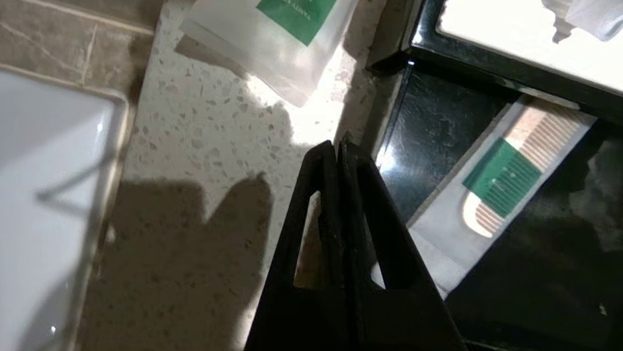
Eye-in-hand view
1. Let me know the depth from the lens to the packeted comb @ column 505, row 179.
approximately 20.7 cm
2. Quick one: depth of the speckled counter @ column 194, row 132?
approximately 20.8 cm
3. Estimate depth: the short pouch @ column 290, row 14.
approximately 18.6 cm
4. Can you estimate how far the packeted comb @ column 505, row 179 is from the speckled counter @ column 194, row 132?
approximately 15.2 cm
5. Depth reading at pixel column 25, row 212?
approximately 42.3 cm
